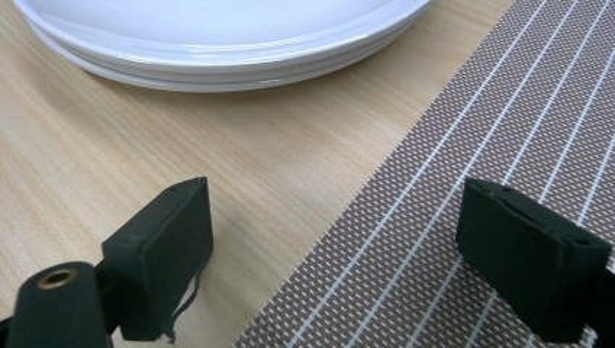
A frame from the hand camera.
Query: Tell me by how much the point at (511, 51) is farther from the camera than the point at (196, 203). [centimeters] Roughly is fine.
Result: 7
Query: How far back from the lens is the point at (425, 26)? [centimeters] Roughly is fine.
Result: 15
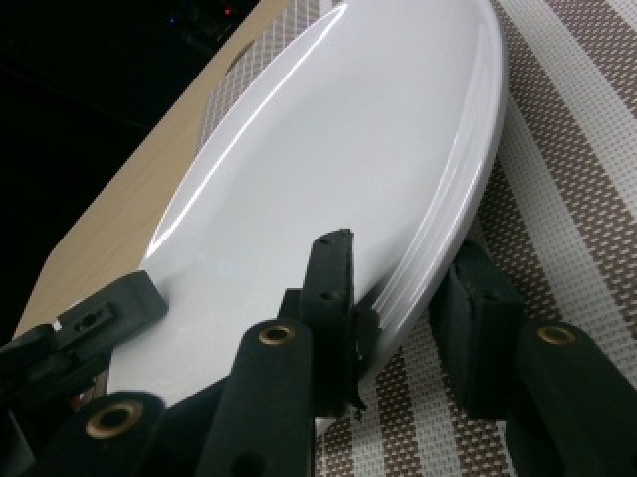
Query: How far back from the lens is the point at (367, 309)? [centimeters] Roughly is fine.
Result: 9
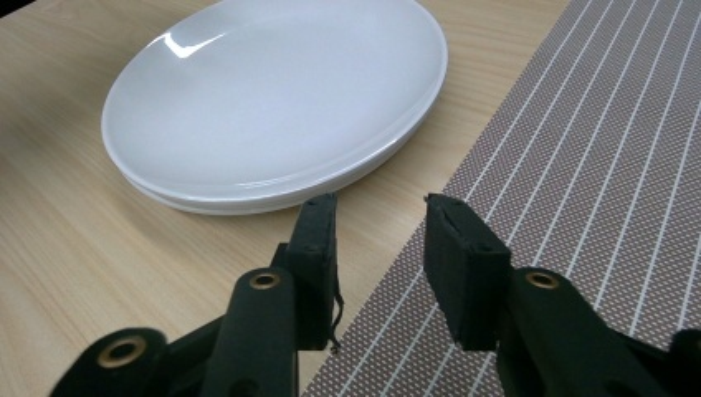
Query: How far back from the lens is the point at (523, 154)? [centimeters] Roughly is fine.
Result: 19
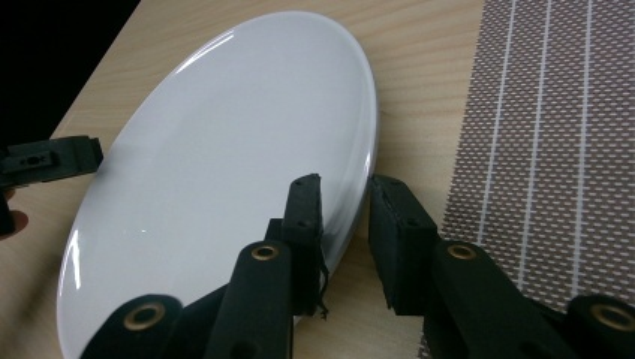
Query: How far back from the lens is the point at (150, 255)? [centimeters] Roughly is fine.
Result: 19
